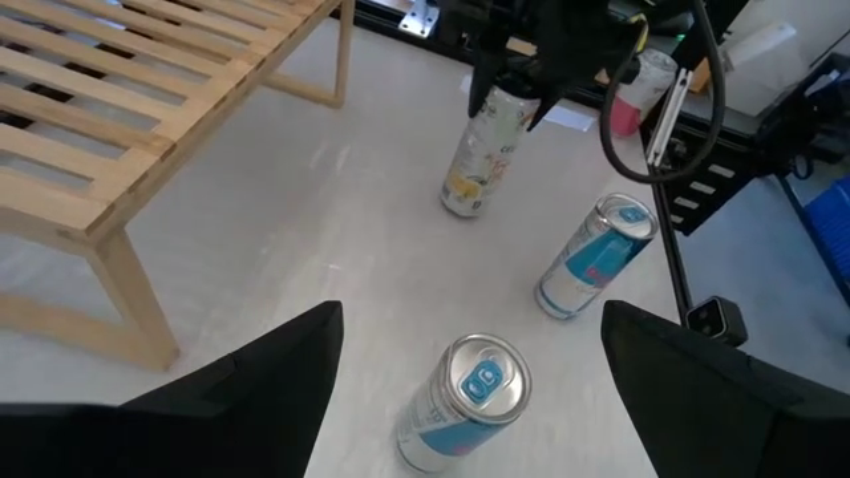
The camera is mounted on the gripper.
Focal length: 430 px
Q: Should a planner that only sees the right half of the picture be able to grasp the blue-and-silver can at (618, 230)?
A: yes
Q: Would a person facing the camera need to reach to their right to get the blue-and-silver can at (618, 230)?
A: no
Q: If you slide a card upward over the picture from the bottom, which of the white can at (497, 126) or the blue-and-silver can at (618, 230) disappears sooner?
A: the blue-and-silver can
